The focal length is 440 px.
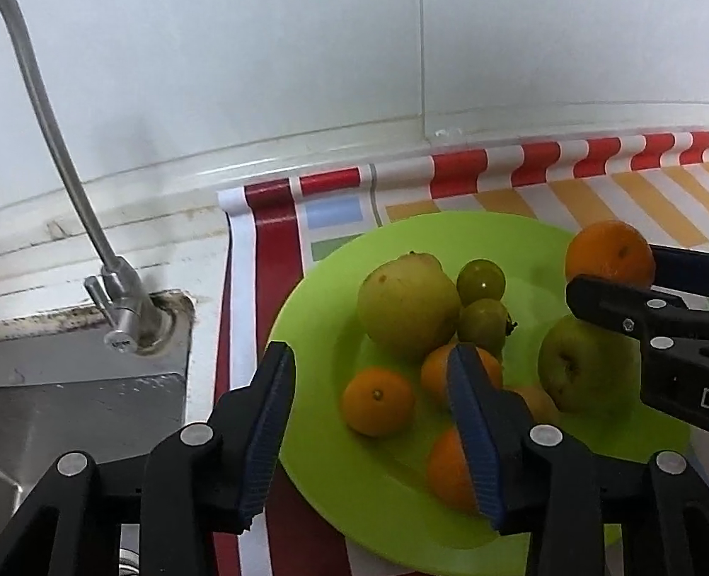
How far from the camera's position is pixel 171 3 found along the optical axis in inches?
8.39

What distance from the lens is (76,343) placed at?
271mm

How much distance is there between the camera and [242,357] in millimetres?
239

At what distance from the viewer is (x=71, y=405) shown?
24.0 cm

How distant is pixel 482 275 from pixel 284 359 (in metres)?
0.138

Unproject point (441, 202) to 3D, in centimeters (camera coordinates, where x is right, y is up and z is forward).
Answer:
(6.7, 6.6, 32.5)

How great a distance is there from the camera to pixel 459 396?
0.108 m

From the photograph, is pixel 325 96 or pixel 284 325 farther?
pixel 325 96

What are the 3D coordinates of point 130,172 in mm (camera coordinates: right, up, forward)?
(-171, 83, 289)

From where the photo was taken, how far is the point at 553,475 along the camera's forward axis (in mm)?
68

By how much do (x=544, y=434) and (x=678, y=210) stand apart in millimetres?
334

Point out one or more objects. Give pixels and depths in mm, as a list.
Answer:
- green plate (334, 477): 169 mm

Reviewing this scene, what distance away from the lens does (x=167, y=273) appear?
29.8cm

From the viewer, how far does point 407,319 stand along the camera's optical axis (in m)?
0.195

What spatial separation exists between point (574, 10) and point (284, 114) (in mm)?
238

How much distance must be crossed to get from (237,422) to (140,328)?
0.668 ft

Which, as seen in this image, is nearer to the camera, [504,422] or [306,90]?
[504,422]

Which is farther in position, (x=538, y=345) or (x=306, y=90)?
(x=306, y=90)
